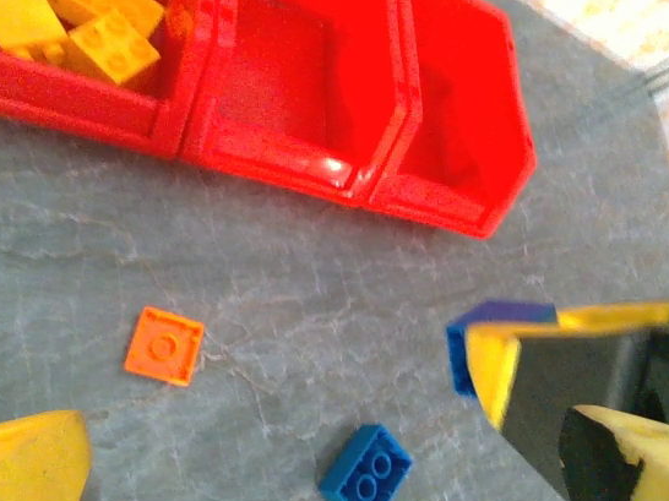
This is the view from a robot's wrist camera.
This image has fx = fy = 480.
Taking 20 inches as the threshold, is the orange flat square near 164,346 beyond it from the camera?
Nope
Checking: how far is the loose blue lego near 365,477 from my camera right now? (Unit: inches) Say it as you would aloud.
Ten inches
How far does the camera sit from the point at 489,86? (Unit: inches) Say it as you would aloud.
Fifteen inches
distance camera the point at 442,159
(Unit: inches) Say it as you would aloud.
Sixteen inches
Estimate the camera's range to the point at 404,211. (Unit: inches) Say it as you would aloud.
Thirteen inches
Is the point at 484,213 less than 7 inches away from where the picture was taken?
Nope
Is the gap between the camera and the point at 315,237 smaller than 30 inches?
Yep
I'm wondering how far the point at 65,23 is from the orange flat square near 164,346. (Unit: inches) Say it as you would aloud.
Seven inches
